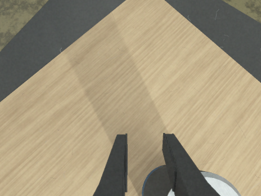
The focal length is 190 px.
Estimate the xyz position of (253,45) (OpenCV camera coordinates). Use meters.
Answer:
(0.211, -0.090, 0.341)

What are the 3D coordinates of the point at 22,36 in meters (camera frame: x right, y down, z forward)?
(-0.166, -0.094, 0.299)

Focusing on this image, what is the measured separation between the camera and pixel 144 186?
0.244m

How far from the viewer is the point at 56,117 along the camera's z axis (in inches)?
10.66

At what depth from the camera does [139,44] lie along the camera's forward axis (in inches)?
12.44

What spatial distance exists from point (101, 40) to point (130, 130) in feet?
0.488

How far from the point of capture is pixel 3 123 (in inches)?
10.26

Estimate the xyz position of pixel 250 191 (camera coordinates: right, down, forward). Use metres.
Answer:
(0.169, 0.131, 0.273)

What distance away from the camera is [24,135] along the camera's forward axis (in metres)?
0.259

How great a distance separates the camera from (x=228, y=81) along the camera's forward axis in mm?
316

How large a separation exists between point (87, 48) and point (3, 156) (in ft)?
0.623

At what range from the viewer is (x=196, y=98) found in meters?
0.302

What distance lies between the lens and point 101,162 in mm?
261

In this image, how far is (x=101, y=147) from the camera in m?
0.267
